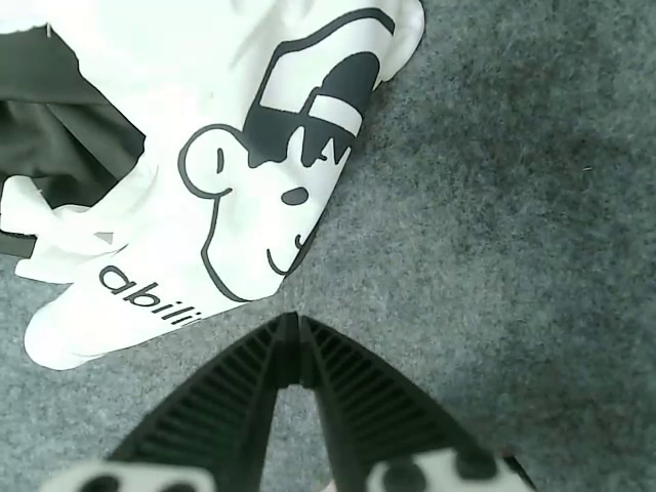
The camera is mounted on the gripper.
Seen from the camera, the black garment seen at (62, 144) lies at a depth of 19.9 cm.
In this image, the depth of the crumpled white shirt seen at (205, 206) is roughly 16.7 cm.
Checking the spot at (332, 91) against the spot at (292, 405), the farther from the camera turns out to be the spot at (292, 405).
In camera coordinates, the spot at (627, 47) has a depth of 20.8 cm.
The spot at (528, 209) lies at roughly 22.3 cm from the camera.
The camera's distance to the spot at (29, 254) comes out to 23.3 cm.
The direct distance between the crumpled white shirt seen at (205, 206) and the black garment seen at (62, 144) works out to 8.3 cm.
In this image, the depth of the spot at (474, 329) is roughly 23.4 cm.
